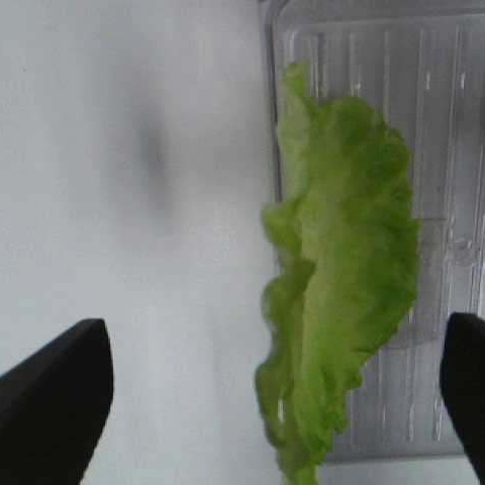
What's the forward offset of the ruffled green toy lettuce leaf at pixel <344, 293> from the fingertips along the tool axis?
1: 8.3cm
2: 27.2cm
3: 15.0cm
4: 4.5cm
4
Does aligning the hand with the ruffled green toy lettuce leaf at pixel <344, 293> involve moving right?
1: No
2: Yes
2
